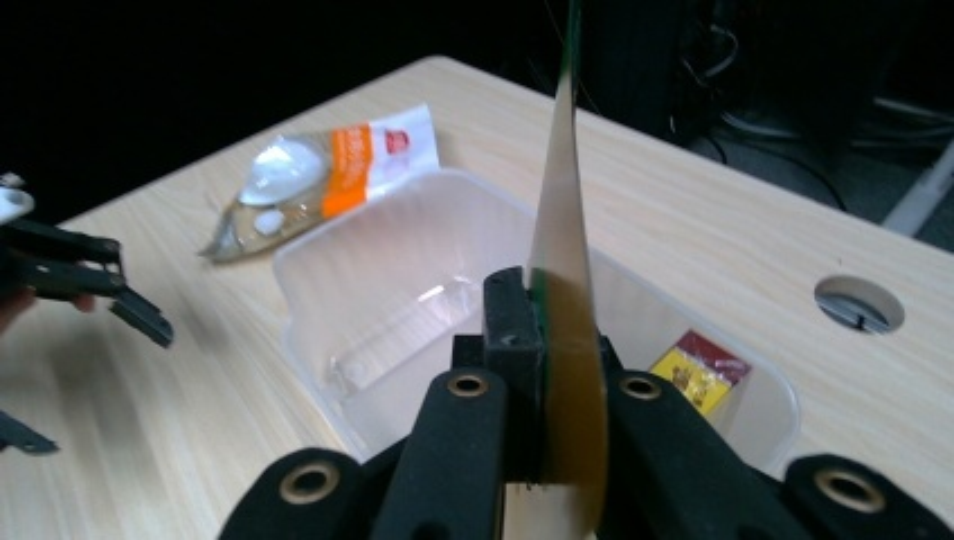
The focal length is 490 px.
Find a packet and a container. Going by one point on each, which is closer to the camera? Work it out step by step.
Packet: at (322, 172), depth: about 43.8 cm
Container: at (379, 275), depth: about 32.0 cm
Depths: 32.0 < 43.8
Answer: container
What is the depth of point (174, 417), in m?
0.310
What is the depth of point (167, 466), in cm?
28.8
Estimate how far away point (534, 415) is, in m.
0.080
